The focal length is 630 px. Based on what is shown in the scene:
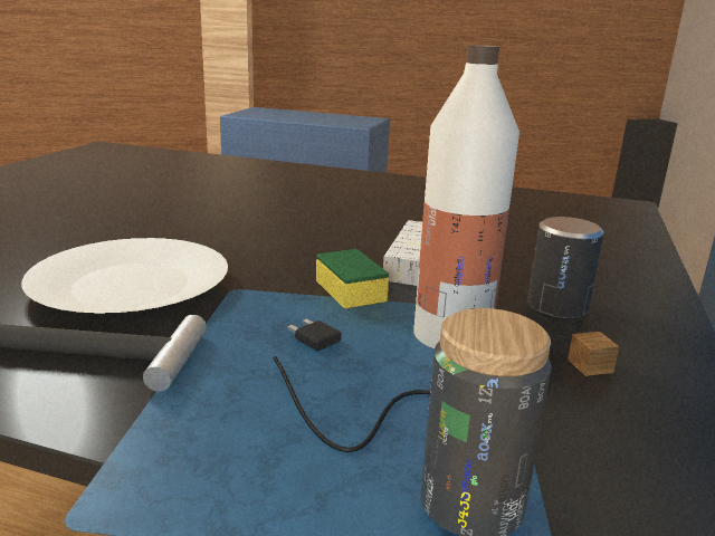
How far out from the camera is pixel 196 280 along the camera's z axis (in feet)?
2.673

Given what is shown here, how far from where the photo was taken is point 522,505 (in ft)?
1.430

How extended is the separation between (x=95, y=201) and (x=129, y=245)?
1.013 feet

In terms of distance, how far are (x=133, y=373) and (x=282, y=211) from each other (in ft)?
1.849

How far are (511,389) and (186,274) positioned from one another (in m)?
0.562

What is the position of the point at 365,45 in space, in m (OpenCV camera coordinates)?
(0.038, -0.994, 2.814)

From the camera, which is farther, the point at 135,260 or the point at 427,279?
the point at 135,260

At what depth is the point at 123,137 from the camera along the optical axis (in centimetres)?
267.1

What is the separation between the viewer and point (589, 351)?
25.14 inches

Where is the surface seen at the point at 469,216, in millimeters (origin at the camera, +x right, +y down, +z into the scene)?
(111, -51, 624)

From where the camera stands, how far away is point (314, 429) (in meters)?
0.541

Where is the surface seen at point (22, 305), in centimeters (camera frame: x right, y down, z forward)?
(-39.8, 4.5, 74.6)

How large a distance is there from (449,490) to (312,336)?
28.2 cm

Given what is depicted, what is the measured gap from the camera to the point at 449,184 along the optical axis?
2.035 feet

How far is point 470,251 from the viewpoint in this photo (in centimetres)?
63.8

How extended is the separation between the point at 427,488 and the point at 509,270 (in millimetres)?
518

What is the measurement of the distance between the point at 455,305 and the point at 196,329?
10.75 inches

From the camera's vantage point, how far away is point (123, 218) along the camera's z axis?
106.5 cm

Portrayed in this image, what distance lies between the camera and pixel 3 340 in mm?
635
